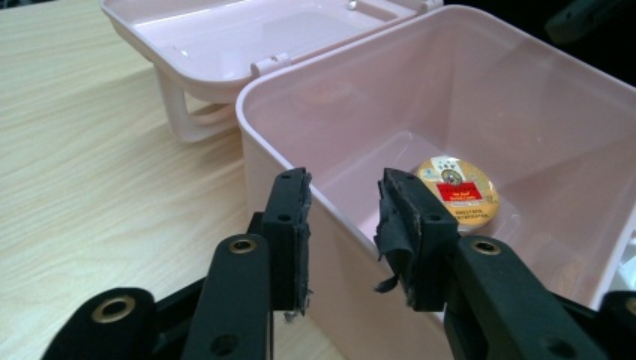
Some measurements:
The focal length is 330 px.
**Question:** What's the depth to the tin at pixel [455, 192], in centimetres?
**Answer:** 26.3 centimetres

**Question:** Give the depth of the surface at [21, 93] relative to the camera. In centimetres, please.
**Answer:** 29.5 centimetres

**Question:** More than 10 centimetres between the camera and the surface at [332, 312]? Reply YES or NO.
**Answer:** YES

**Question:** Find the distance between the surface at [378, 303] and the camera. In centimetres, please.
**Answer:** 11.7 centimetres

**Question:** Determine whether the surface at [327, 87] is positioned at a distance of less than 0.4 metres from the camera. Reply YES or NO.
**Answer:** YES

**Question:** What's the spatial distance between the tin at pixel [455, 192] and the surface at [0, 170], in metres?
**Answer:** 0.353 metres

